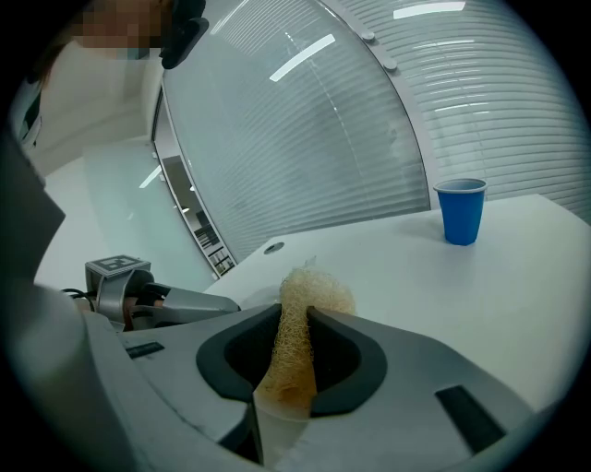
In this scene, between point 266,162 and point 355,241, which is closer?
point 355,241

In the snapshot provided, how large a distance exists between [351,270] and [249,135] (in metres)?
0.52

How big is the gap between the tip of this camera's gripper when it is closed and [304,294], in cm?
1.5

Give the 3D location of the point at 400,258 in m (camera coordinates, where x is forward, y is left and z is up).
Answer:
(0.166, -0.145, -0.034)

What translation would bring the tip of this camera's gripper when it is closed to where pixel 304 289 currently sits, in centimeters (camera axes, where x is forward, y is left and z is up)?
(0.5, -1.4, 0.6)

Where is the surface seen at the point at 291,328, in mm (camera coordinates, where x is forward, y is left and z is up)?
(95, 3, -73)

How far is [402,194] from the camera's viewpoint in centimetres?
28.8

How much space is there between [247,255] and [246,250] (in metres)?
0.04

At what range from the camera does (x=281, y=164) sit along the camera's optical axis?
42.0 cm

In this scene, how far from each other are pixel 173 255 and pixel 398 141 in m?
1.93

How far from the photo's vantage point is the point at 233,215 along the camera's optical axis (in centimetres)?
69.6

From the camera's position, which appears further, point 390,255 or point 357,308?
point 390,255

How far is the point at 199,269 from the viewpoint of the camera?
146.1 centimetres

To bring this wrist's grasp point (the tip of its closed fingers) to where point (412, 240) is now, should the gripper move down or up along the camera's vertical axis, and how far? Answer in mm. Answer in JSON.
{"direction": "up", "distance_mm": 44}

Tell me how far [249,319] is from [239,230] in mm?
713

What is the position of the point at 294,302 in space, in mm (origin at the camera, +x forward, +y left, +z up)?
(106, 1, -56)

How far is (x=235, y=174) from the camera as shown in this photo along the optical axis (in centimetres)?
54.8

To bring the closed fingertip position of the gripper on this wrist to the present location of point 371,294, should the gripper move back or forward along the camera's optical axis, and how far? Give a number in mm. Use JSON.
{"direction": "forward", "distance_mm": 36}

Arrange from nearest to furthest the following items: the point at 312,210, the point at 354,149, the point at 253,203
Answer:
the point at 354,149 < the point at 312,210 < the point at 253,203

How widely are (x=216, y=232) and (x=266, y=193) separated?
0.59m

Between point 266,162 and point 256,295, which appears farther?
point 266,162

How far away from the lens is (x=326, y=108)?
275 mm

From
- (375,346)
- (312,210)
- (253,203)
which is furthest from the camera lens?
(253,203)

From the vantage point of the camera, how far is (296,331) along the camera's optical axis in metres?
0.10

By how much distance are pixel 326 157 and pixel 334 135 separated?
0.06m

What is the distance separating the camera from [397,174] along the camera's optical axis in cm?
27.3

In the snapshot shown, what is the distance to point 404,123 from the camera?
0.686 ft
